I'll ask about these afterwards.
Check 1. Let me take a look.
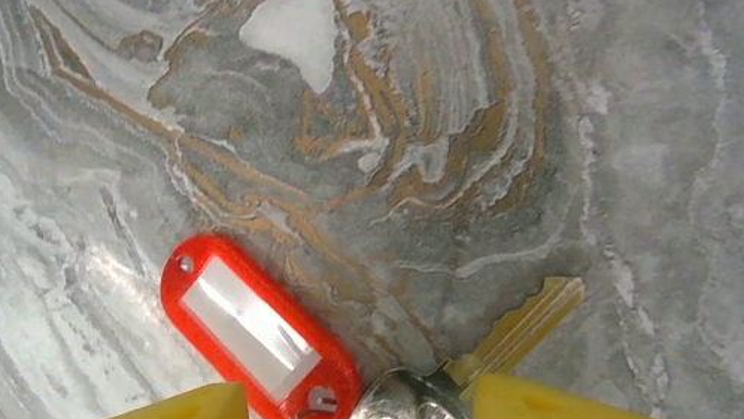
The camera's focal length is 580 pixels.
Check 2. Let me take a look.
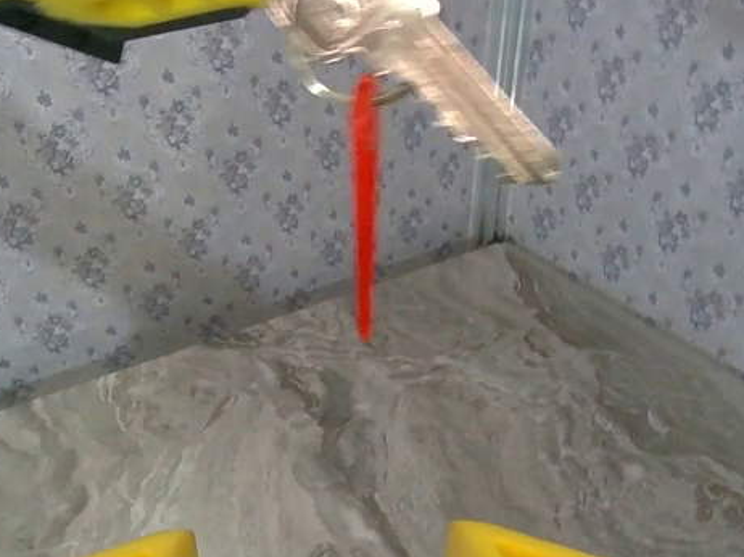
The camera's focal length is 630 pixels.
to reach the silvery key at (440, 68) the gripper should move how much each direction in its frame 17 mm to the right, 66 mm up and 28 mm forward
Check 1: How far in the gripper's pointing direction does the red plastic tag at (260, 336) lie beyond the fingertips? roughly 24 mm
